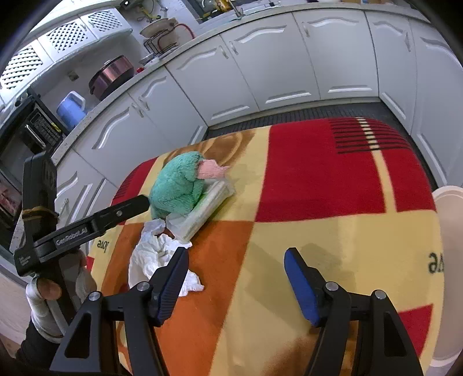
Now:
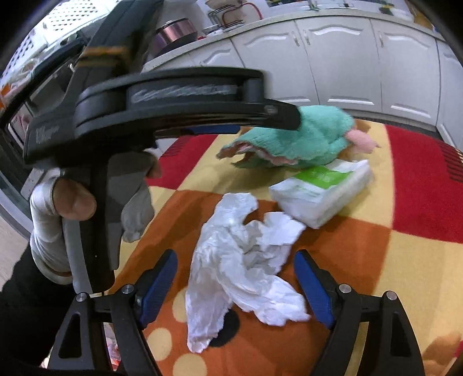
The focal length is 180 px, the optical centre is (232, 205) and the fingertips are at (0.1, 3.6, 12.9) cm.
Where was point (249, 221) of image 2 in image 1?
[160, 234]
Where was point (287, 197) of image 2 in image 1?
[170, 223]
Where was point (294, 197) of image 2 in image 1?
[173, 224]
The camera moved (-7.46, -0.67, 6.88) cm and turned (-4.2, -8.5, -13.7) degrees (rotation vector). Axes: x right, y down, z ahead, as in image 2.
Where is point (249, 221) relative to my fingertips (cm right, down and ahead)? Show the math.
Same point in image 1: (160, 234)
Lens distortion: too large to triangulate
Depth: about 15.3 cm
Right of the camera = (x - centre x) * depth / focal length = (249 - 232) * 15.3 / 180 = 1.4 cm
Down from the camera = (y - centre y) * depth / focal length = (221 - 205) * 15.3 / 180 = 1.4 cm
From the fingertips = (right, down, depth) - fingertips = (1.4, 1.4, 15.3) - (0.1, 3.6, 12.9) = (1.3, -2.2, 2.4) cm
Between the fingers? no
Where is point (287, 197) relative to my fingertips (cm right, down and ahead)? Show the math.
Same point in image 1: (170, 223)
Lens distortion: small
Without the rotation = (170, 223) rotated by (4.2, 8.5, 13.7) degrees = (198, 198)
Disparity in x = 198 - 287 = -89 px
Pixels from centre = 198 - 232 = -34 px
Depth = (focal length * move right - pixels from centre * move ahead) / disparity = (180 * (-7.46) - (-34) * 6.88) / (-89) = (-1342.8 - (-233.92)) / (-89) = -1108.88 / (-89) = 12.5 cm
Right of the camera = (x - centre x) * depth / focal length = (287 - 232) * 12.5 / 180 = 3.8 cm
Down from the camera = (y - centre y) * depth / focal length = (197 - 205) * 12.5 / 180 = -0.6 cm
From the fingertips = (right, down, depth) - fingertips = (3.8, -0.6, 12.5) - (0.1, 3.6, 12.9) = (3.7, -4.2, -0.4) cm
Between the fingers? no
